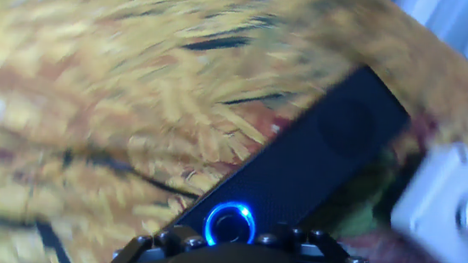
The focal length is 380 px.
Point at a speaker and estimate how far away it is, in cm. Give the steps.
Location: (288, 178)
Opposite edges: (267, 145), (318, 205)
Size in pixels = √((318 - 267)² + (205 - 145)²) = 79 px
True size ≈ 5.8 cm
Depth = focal length · true size / size in pixels = 380 · 5.8 / 79 = 27.9 cm
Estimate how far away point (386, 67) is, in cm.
35.1
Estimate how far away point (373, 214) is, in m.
0.338
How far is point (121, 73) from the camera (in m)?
0.330
